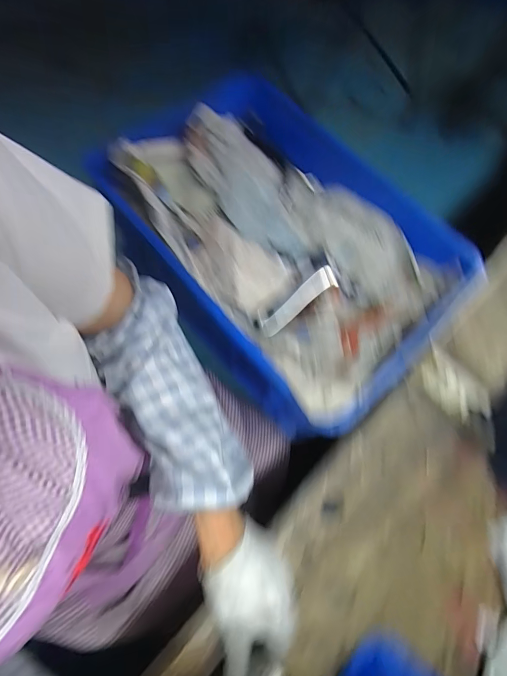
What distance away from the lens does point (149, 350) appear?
333mm

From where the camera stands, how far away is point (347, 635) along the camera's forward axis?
1.186ft

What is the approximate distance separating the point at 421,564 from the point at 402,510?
0.057 meters

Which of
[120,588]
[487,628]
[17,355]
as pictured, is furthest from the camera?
[120,588]

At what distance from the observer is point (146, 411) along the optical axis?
0.323 m

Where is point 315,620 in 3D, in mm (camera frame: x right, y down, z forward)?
(64, 289, 363)

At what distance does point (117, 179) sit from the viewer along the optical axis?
522 millimetres

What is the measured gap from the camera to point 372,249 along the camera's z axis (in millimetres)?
569

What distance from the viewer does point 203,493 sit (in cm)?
29.7

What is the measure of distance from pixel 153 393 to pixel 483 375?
1.423 ft

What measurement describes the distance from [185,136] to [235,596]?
2.047ft

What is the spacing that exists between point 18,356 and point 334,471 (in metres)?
0.346

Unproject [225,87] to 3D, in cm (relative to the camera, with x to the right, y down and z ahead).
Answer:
(-5.0, -45.1, 63.8)

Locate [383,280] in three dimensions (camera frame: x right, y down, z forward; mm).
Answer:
(203, -90, 552)

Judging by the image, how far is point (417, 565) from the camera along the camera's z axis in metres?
0.392

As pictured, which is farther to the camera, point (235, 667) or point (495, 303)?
point (495, 303)

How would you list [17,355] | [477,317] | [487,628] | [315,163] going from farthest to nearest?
[315,163]
[477,317]
[487,628]
[17,355]

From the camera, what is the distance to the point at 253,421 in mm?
609

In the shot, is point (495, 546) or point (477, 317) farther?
point (477, 317)

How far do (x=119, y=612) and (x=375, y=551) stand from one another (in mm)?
345

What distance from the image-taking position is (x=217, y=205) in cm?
56.6

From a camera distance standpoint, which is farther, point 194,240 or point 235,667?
point 194,240

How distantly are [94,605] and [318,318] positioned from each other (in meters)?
0.466
